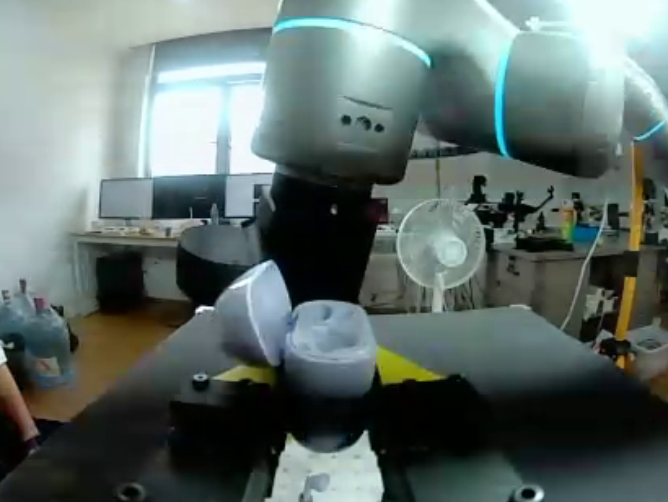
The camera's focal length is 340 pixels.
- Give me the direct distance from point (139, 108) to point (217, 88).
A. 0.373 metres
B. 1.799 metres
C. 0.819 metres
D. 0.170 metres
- C
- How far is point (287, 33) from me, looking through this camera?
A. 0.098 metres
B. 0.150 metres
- B
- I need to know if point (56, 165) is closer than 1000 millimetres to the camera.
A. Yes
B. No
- B
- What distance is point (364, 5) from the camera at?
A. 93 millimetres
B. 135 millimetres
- B
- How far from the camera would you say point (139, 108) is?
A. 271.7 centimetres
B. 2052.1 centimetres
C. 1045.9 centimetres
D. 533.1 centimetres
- A
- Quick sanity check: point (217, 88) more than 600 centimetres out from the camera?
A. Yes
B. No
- B
